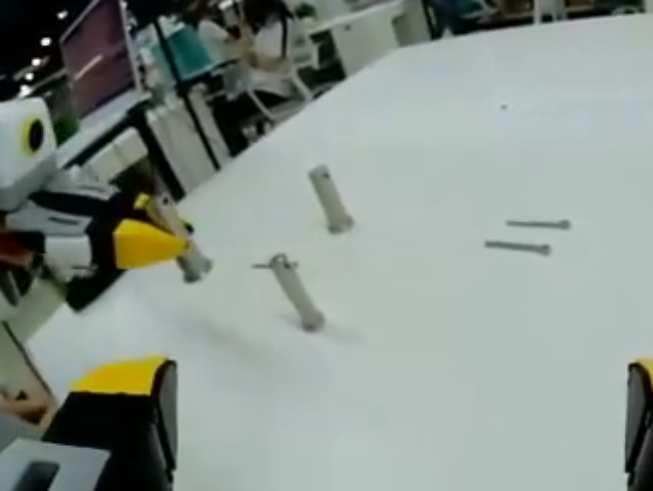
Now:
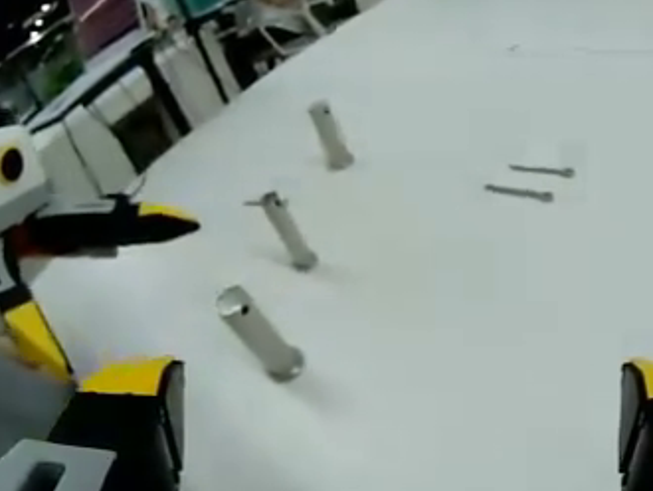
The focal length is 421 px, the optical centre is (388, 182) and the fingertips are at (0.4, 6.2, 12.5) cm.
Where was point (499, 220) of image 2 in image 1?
[498, 275]
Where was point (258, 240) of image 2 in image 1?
[267, 301]
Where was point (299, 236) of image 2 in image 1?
[307, 297]
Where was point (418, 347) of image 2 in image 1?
[427, 400]
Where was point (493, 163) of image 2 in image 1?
[490, 220]
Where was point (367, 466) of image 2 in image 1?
out of view
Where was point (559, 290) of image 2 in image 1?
[560, 335]
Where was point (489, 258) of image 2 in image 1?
[492, 311]
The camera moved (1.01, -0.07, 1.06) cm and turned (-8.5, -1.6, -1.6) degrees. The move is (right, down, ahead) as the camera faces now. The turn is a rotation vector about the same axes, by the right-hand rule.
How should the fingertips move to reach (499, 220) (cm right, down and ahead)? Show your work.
In image 1: (498, 275)
Lens distortion: small
Corrected for the turn = (498, 275) rotated by (8.5, 1.6, 1.6) degrees = (506, 215)
Parallax in x = 506 - 499 = 7 px, too small to triangulate
Estimated depth ≈ 27.5 cm
Right of the camera ≈ 7.4 cm
Down from the camera ≈ 2.6 cm
Offset = (right, down, depth) - fingertips = (7.4, 2.6, 27.5) - (0.4, 6.2, 12.5) = (7.0, -3.6, 15.0) cm
Between the fingers? no
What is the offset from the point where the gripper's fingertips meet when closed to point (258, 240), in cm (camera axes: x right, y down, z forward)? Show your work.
In image 1: (267, 301)
Lens distortion: too large to triangulate
Estimated depth ≈ 33.8 cm
Right of the camera ≈ -10.9 cm
Down from the camera ≈ 4.9 cm
Offset = (right, down, depth) - fingertips = (-10.9, 4.9, 33.8) - (0.4, 6.2, 12.5) = (-11.3, -1.3, 21.3) cm
Between the fingers? no
